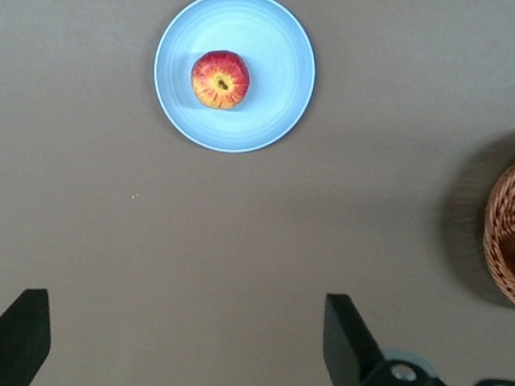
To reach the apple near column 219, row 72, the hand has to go right.
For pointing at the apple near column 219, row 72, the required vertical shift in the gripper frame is up.
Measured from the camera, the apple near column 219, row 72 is 21.1 inches away.
